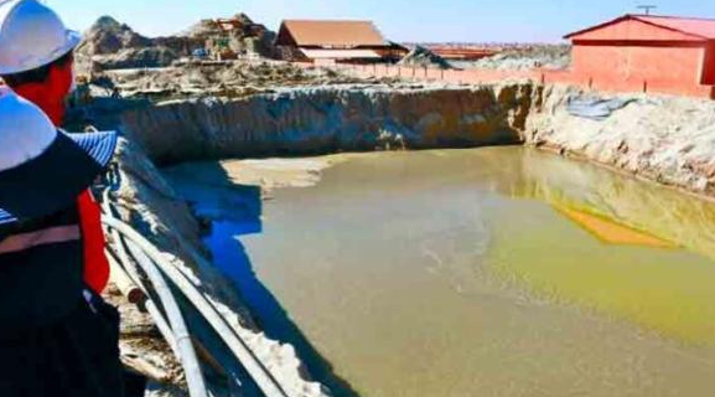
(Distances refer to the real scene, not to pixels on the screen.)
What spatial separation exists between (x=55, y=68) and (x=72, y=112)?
607 inches

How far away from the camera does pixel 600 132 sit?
20.4 m

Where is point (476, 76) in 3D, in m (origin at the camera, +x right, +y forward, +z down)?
(4.47, 24.46, -4.58)

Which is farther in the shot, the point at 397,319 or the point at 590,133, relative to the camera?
the point at 590,133

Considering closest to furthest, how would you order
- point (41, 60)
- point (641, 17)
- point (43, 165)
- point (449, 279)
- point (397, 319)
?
point (43, 165) → point (41, 60) → point (397, 319) → point (449, 279) → point (641, 17)

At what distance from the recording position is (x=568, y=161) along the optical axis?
822 inches

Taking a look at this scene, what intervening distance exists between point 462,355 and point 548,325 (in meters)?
1.58

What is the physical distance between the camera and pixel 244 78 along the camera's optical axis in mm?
28375

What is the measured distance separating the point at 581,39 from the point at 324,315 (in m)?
18.0

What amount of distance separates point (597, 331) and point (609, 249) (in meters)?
3.96

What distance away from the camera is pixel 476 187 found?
17356 millimetres

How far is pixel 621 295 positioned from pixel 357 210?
6430mm

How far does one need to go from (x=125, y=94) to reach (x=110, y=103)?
12.5 feet

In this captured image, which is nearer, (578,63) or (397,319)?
(397,319)

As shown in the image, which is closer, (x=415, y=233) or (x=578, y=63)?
(x=415, y=233)

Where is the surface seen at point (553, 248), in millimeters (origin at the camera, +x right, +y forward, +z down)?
(3628, 12075, 930)

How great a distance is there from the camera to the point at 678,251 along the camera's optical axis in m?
12.5

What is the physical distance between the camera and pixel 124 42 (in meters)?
42.9

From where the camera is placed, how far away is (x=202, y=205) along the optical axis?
1490 cm

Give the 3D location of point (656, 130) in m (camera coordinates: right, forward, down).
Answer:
(8.36, 18.24, -1.89)

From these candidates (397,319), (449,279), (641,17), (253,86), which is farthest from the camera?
(253,86)

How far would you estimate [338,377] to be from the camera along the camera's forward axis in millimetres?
7330

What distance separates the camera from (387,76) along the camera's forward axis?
2868 cm
